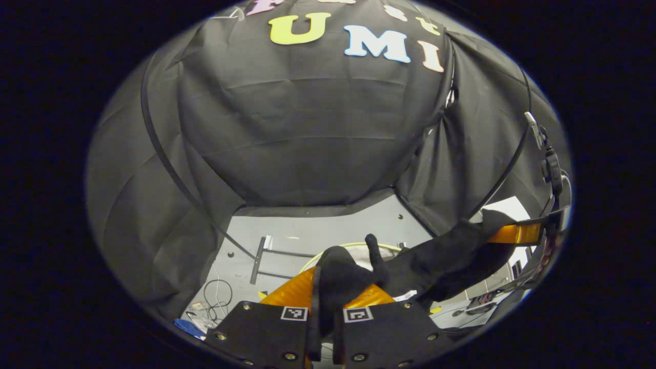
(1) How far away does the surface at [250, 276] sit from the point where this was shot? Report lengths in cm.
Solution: 30.2 centimeters.
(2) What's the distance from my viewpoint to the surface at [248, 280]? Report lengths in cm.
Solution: 29.2 centimeters.
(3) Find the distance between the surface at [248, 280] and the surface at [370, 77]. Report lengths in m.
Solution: 0.545 meters.
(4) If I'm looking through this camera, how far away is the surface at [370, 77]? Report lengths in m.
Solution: 0.223 meters.
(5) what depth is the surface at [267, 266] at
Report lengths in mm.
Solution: 329 millimeters.
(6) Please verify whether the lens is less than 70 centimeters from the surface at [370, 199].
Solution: Yes.
